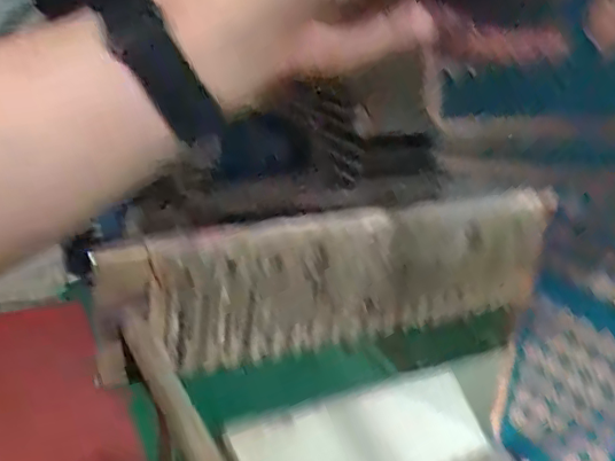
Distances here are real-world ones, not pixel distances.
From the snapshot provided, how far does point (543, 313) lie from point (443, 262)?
0.105 m

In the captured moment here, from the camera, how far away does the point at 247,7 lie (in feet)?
0.940

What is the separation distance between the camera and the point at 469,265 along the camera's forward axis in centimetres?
44.7

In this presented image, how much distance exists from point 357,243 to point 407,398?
261mm

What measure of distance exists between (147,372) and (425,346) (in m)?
0.401

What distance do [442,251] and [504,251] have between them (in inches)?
2.32

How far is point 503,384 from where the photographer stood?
53.0 cm

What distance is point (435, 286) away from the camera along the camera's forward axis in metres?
0.439

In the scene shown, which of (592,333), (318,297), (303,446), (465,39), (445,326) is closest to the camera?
(465,39)

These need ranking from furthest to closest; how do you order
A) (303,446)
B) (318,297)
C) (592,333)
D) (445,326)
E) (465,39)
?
(445,326) → (303,446) → (592,333) → (318,297) → (465,39)

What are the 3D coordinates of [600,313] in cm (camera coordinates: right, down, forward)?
(20.1, 5.7, 43.4)

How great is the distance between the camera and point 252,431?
1.791ft

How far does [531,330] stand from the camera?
0.494 metres

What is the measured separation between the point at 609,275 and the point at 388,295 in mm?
150

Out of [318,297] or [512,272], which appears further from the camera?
[512,272]

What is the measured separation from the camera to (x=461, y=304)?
46.1cm

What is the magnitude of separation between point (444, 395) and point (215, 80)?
40.0cm

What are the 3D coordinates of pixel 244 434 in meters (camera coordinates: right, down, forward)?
(-0.052, 0.169, 0.543)

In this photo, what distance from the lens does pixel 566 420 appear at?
477 mm

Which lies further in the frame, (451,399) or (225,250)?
(451,399)

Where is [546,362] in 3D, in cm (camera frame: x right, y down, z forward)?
(18.2, 10.1, 48.5)

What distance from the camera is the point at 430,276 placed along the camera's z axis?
433mm

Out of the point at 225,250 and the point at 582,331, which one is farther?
the point at 582,331
